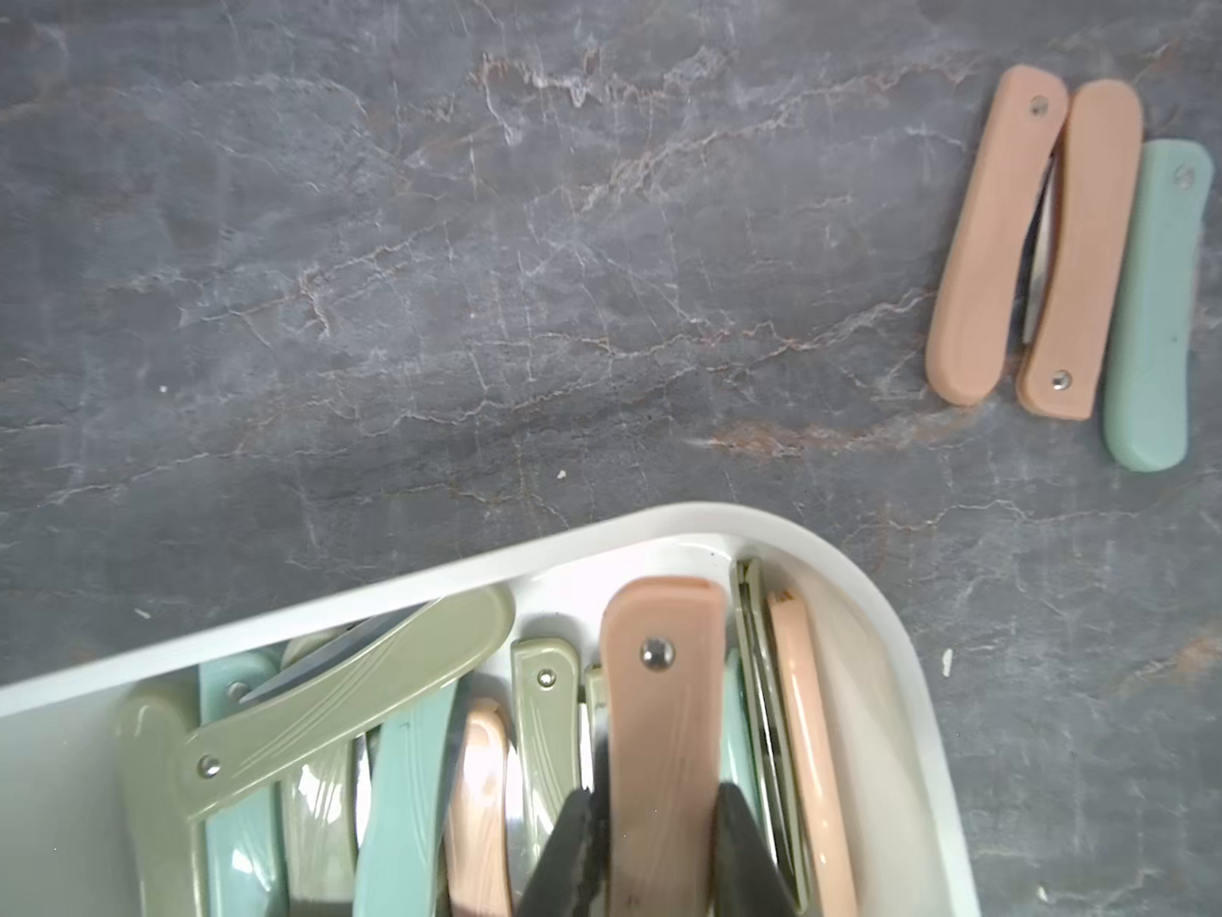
Prompt: How wide must the gripper open to fit around the teal knife at column 1155, row 319 (inches)?
Response: About 0.9 in.

Prompt: Give me the range from the camera to the pink fruit knife at column 663, row 716. Give it in inches.
Response: The depth is 3.3 in.

Prompt: what's the real distance the teal knife at column 1155, row 319 to the pink fruit knife at column 663, row 716
Give it in inches.
Response: Estimated: 7.7 in.

